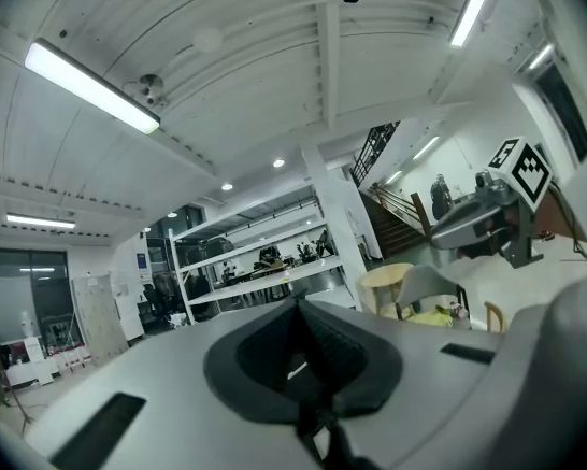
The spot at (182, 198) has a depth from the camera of 8.4 ft.
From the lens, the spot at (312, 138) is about 6.9 ft away.
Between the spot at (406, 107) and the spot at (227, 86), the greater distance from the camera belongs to the spot at (406, 107).
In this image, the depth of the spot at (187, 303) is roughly 5.9 ft.
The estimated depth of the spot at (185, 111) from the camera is 4.1 ft.
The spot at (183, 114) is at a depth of 4.1 ft.
